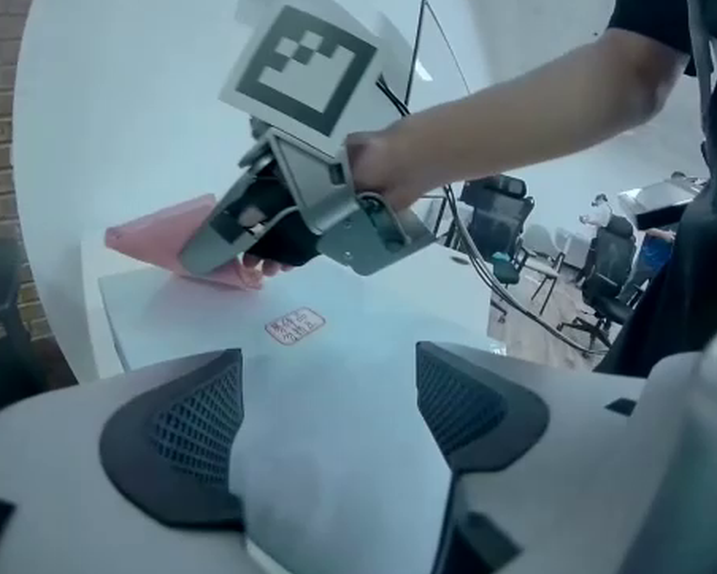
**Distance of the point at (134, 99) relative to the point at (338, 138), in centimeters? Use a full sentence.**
The distance of the point at (338, 138) from the point at (134, 99) is about 49.4 centimeters.

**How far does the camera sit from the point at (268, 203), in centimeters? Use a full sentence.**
From the viewpoint of this photo, the point at (268, 203) is 12.1 centimeters away.

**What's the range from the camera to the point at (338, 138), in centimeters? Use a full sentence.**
The distance from the camera to the point at (338, 138) is 9.2 centimeters.

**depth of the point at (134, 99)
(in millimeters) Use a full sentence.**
The point at (134, 99) appears at a camera distance of 231 millimeters.

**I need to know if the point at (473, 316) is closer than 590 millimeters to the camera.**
yes

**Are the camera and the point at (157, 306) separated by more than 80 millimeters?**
yes

